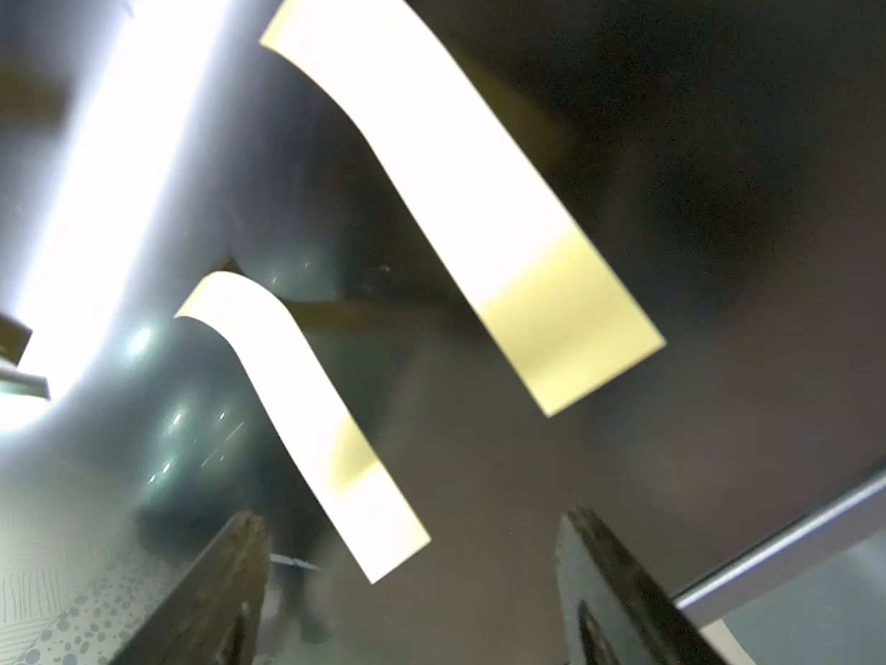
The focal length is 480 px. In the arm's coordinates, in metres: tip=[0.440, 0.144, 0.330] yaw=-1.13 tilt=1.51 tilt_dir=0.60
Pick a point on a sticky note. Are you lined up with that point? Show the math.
Sticky note: pixel (313, 431)
Spot straight below the gripper: (409, 541)
Error right in the image ≈ -0.003 m
Error up in the image ≈ 0.019 m
Image right, in the arm's axes = (cos(yaw), sin(yaw)) = (cos(-1.13), sin(-1.13)) = (0.427, -0.904)
Image up, in the arm's axes = (-sin(yaw), cos(yaw)) = (0.904, 0.427)
Move = error right · image right + error up · image up = -0.003 · (0.427, -0.904) + 0.019 · (0.904, 0.427) = (0.016, 0.011) m
Target = tip + move = (0.440, 0.144) + (0.016, 0.011) = (0.456, 0.155) m
Length of the move = √(0.016² + 0.011²) = 0.019 m
Lined up (within 0.02 m)? 0.019 < 0.02, so yes
